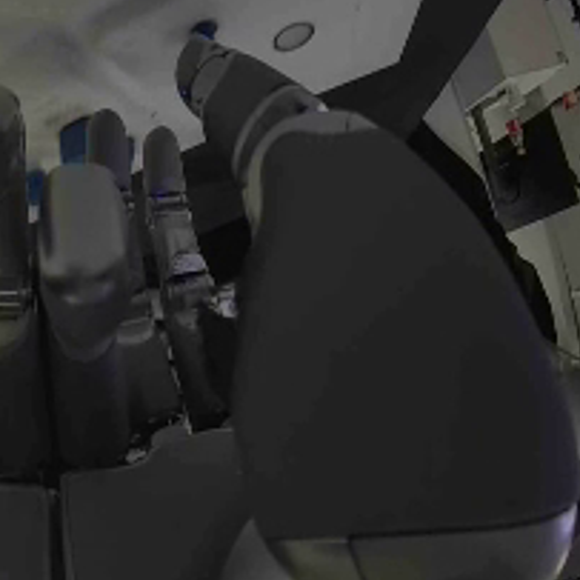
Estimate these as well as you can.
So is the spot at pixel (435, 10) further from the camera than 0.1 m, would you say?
Yes
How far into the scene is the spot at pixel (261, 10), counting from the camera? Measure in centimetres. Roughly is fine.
14 cm
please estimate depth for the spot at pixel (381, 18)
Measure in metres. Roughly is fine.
0.19 m
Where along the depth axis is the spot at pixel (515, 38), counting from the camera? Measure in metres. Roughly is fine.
1.28 m
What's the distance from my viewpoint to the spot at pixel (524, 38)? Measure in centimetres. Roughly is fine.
131 cm
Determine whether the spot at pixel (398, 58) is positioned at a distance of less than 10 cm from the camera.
No
